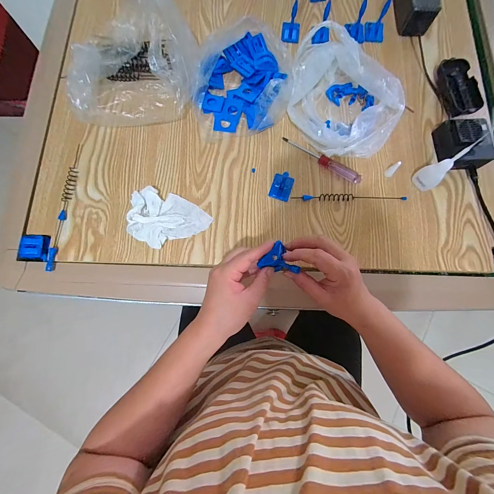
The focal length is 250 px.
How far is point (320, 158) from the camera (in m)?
0.42
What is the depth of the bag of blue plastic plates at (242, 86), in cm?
44.8
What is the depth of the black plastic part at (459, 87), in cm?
45.2
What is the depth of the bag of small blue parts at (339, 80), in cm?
42.6
